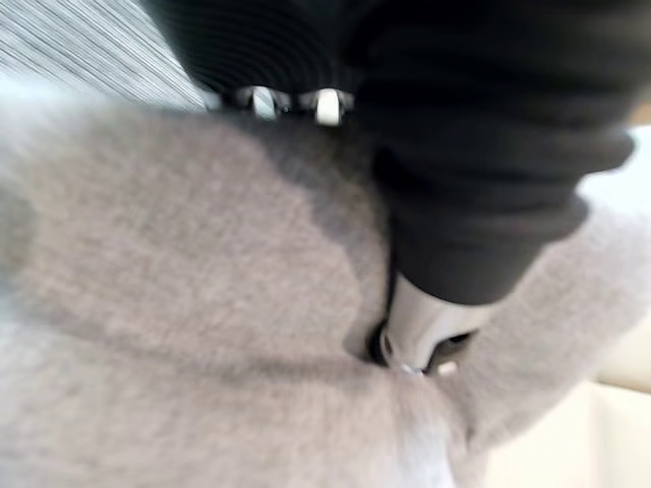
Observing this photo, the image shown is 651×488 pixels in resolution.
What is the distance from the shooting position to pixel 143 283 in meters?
0.063

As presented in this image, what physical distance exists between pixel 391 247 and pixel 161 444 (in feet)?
0.194

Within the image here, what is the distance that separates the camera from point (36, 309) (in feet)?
0.197

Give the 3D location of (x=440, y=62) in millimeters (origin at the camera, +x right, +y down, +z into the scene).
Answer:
(14, -26, 42)

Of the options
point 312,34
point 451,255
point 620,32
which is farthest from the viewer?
point 312,34

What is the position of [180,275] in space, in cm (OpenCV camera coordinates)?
(-3.2, 0.5, 6.4)

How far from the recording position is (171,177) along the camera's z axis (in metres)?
0.063

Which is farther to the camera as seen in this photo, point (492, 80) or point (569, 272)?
point (569, 272)

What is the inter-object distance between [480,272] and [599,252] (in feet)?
0.168

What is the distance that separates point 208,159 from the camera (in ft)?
0.209

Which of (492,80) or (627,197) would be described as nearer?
(492,80)

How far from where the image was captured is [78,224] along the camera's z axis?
61 mm

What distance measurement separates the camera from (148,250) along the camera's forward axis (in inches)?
2.49

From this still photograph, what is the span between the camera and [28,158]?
0.198ft

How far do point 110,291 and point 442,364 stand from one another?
76mm

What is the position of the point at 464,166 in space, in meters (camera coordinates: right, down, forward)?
(0.020, -0.013, 0.047)

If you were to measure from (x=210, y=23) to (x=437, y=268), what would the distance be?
87mm

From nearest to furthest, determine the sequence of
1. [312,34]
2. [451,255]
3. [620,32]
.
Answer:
[620,32] → [451,255] → [312,34]

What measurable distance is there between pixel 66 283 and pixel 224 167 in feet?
0.126

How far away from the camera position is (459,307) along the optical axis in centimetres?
6.2

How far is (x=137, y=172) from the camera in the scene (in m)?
0.063

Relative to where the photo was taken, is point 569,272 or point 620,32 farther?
point 569,272

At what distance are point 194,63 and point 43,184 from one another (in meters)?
0.067
